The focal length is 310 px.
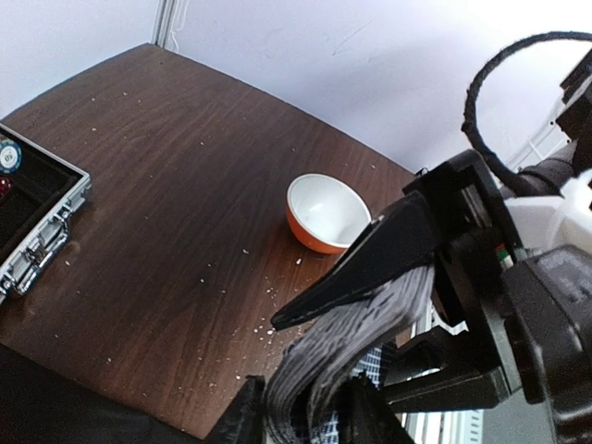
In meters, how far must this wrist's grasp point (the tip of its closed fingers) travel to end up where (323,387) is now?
0.022

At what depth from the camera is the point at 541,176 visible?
11.2cm

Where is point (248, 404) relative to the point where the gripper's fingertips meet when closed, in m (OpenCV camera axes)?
(-0.016, -0.006, -0.019)

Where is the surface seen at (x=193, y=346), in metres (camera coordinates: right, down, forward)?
(-0.107, 0.111, 0.274)

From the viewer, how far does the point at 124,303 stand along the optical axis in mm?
267

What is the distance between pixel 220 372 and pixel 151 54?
648 millimetres

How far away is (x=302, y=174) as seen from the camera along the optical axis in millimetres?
495

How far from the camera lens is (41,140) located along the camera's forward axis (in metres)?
0.320

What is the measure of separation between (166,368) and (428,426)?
1.016 ft

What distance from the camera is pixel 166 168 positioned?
15.28 inches

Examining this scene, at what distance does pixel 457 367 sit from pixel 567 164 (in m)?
0.108

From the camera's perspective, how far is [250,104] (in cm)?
56.4

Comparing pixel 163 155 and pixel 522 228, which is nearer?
pixel 522 228

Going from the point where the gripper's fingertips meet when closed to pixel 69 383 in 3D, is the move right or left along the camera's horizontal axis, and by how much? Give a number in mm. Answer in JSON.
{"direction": "left", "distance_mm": 193}

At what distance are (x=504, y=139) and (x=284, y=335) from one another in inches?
24.66

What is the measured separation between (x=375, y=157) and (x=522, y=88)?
36.6 cm

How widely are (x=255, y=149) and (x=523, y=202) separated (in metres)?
0.444

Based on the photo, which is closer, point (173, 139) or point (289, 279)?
point (289, 279)

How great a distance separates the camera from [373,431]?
62 mm

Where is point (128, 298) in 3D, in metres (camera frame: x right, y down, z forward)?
(-0.176, 0.067, 0.271)

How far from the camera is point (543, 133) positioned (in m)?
0.336

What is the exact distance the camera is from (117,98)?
429 millimetres

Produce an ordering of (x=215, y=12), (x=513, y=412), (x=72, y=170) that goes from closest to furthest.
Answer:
(x=72, y=170) < (x=513, y=412) < (x=215, y=12)

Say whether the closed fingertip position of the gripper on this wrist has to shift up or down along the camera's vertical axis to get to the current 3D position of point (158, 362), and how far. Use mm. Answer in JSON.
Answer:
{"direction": "down", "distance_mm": 69}

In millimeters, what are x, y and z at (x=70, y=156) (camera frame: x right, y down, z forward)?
(-314, -100, 329)

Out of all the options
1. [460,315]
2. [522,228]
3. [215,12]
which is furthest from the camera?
[215,12]

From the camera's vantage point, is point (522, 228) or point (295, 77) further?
point (295, 77)
